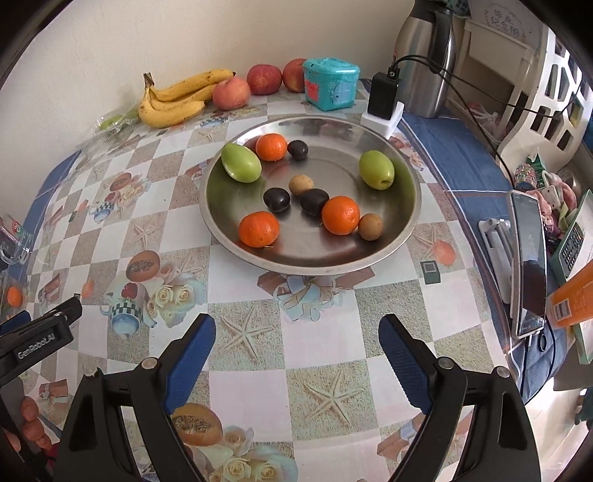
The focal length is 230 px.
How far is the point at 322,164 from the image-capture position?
0.273 metres

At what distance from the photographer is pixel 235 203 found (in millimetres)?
245

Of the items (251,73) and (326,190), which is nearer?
(326,190)

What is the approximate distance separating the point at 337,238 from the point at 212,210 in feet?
0.415

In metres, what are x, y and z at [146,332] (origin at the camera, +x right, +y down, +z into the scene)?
(-0.149, 0.077, 0.182)

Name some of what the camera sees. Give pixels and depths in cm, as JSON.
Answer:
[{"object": "round steel plate", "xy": [404, 237], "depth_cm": 18.1}, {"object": "teal toy box", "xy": [331, 83], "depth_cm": 28.7}]

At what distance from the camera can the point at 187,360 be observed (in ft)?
0.249

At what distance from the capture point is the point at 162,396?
0.180ft

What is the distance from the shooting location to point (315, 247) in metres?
0.217

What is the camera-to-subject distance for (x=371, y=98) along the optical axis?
0.258 m

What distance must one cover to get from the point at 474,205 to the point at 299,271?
10.47 inches

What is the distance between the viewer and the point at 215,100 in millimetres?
334

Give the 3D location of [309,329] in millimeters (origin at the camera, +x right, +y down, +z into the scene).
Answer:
(12, 62, 183)

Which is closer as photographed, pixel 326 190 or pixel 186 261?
pixel 186 261

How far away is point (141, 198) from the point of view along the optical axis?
26.8 cm

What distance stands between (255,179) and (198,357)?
0.213 meters

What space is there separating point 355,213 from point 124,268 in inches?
10.48
